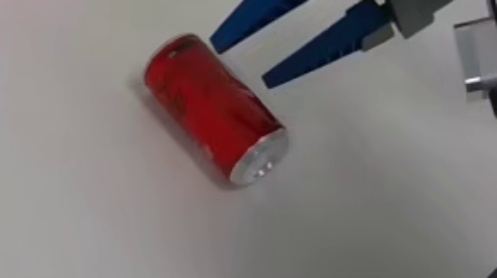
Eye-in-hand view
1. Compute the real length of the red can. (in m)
0.113 metres
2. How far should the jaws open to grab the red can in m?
0.050 metres
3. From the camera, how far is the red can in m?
0.436 metres
